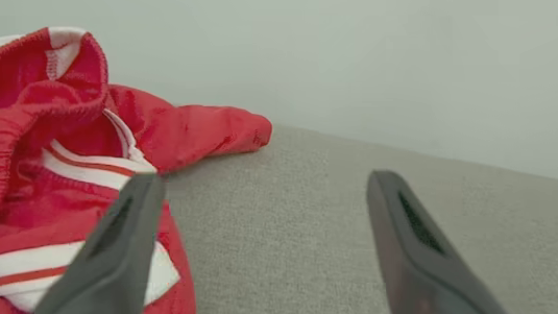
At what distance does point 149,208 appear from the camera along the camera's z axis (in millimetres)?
94

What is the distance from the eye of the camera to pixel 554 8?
1.881ft

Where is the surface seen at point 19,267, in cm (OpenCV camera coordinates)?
(-10.1, 4.3, 19.9)

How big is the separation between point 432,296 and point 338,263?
8.37 inches

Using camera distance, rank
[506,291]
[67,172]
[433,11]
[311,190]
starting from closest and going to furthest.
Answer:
[67,172] → [506,291] → [311,190] → [433,11]

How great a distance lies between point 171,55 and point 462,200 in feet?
1.266

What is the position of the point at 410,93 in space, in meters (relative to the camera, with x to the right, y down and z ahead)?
(0.159, -0.077, 0.629)

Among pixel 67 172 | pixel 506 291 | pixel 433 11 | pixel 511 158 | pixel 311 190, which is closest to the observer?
pixel 67 172

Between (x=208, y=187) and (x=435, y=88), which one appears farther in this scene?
(x=435, y=88)

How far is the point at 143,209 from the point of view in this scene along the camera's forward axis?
0.092 meters

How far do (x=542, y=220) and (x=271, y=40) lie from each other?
0.350 m

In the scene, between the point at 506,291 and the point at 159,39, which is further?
the point at 159,39

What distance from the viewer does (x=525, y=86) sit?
2.038 ft

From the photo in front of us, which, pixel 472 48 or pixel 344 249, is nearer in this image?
pixel 344 249

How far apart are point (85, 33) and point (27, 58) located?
31 mm

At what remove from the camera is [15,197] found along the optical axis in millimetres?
226

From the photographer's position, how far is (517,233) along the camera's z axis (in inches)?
13.75

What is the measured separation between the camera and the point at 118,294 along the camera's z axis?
0.080 metres

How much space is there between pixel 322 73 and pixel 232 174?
0.308 meters

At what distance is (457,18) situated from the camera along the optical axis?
58.2 centimetres

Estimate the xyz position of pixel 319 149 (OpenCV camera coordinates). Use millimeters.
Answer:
(31, -6, 408)

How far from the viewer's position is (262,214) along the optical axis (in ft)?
1.018

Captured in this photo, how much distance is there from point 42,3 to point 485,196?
1.720 ft
